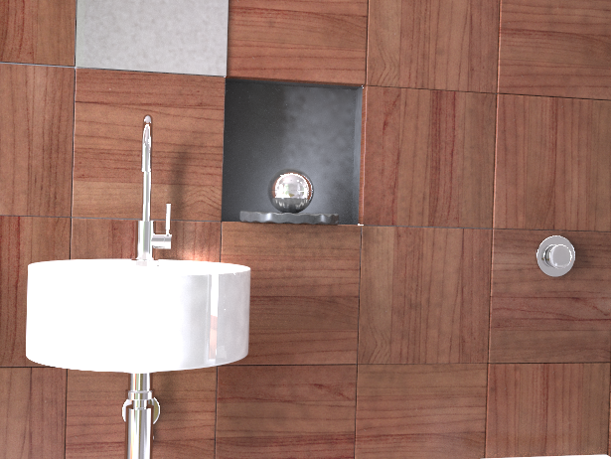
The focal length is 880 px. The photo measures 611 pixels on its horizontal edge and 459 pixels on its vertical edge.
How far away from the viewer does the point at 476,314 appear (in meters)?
2.05

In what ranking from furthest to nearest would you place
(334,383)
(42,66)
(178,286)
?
(334,383) → (42,66) → (178,286)

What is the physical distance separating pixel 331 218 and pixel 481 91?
479 mm

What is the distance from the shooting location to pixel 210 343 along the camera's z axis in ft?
5.19

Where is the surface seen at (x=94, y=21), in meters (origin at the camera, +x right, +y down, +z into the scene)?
(-0.44, -0.44, 1.89)

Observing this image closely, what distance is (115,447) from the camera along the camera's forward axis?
193 cm

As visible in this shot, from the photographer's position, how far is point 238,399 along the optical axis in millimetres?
1969

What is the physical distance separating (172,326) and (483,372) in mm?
850

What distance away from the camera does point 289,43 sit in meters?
1.96

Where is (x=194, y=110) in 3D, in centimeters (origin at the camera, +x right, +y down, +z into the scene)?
(-24, -26, 193)

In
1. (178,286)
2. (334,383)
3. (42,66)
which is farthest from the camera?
(334,383)

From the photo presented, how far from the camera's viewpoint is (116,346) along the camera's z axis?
152 centimetres

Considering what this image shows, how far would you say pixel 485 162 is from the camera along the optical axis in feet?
6.71

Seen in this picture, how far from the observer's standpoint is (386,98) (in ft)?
6.57

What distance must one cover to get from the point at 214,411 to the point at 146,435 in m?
0.23

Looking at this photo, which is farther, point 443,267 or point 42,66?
point 443,267

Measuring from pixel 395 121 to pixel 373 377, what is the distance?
0.59 meters

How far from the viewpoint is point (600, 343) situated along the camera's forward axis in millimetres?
2101

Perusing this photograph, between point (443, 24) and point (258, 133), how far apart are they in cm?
50

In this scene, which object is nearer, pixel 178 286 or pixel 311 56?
pixel 178 286

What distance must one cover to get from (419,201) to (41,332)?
89 centimetres

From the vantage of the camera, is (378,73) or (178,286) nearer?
(178,286)

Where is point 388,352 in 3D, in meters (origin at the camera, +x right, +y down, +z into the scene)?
(0.19, 0.28, 2.02)
